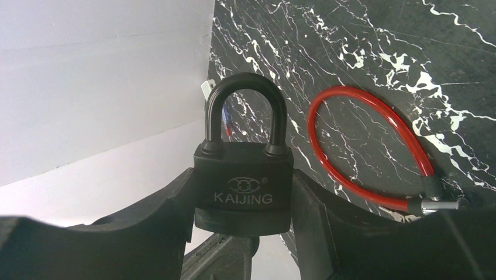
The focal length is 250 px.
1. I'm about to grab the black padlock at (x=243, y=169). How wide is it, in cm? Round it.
approx. 5 cm
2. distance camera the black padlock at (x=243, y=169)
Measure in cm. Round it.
approx. 13 cm
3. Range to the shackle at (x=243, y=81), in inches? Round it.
approx. 5 in
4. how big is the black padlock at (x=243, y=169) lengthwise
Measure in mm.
approx. 88 mm
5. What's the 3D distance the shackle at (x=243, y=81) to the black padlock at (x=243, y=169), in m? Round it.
approx. 0.04 m
